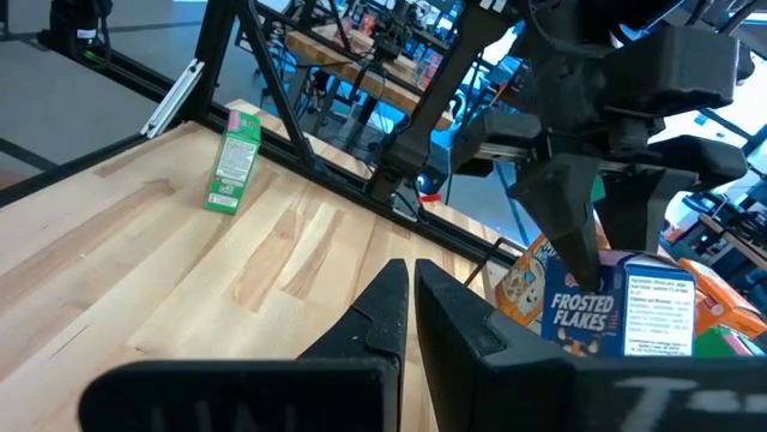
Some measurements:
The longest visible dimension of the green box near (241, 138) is 136 millimetres.
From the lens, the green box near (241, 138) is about 481 millimetres away.
